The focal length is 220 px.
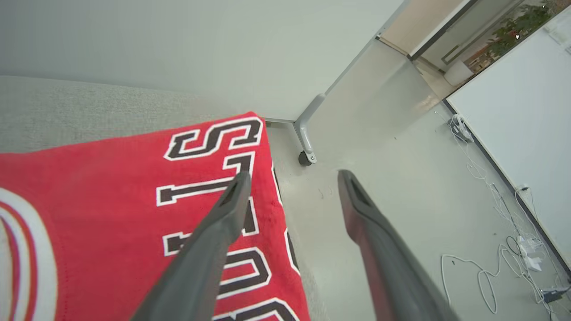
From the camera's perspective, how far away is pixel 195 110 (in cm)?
30.9

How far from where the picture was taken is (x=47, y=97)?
8.30 inches

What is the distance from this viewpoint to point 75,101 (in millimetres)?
224

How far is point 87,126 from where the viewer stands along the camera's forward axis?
216 millimetres

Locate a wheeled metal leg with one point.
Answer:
[305,134]

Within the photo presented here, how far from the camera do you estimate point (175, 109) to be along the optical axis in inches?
11.42

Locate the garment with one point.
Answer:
(112, 187)

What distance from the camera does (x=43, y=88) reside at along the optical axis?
214mm

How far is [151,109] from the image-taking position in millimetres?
271
